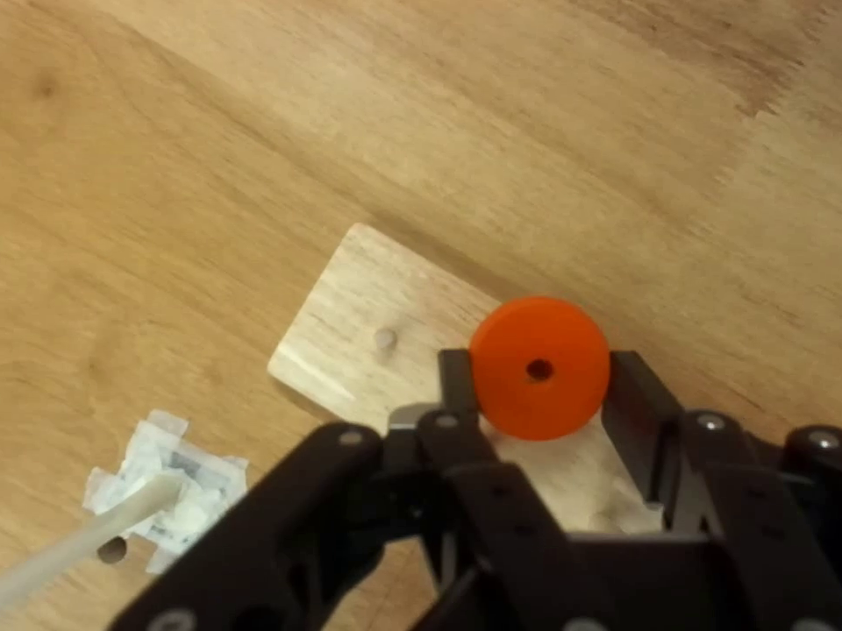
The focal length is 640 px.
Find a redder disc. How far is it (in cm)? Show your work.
Pixel: (537, 344)
Opposite edges: (532, 297), (550, 438)
Size in the image = sqrt((550 - 532)^2 + (438 - 297)^2) = 142 px
True size ≈ 3.7 cm
Distance from the camera = focal length * true size / size in the image = 640 * 3.7 / 142 = 16.7 cm
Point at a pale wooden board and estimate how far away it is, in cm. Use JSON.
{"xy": [381, 290], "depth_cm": 19.3}
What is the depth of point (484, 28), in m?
0.21
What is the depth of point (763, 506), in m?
0.09
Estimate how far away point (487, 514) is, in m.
0.09
